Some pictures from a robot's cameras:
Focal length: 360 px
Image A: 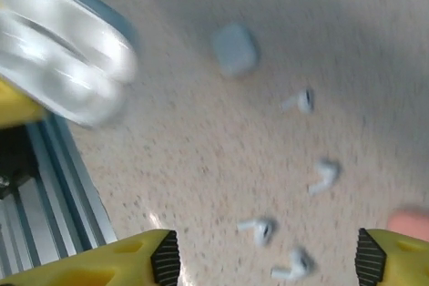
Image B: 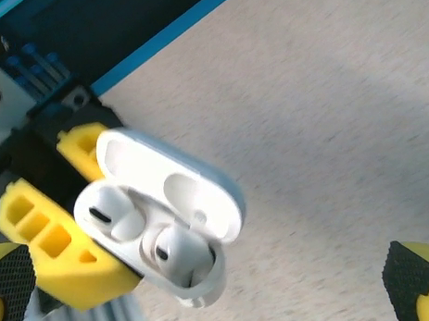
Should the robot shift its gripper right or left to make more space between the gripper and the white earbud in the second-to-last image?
Left
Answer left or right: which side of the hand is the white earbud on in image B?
Left
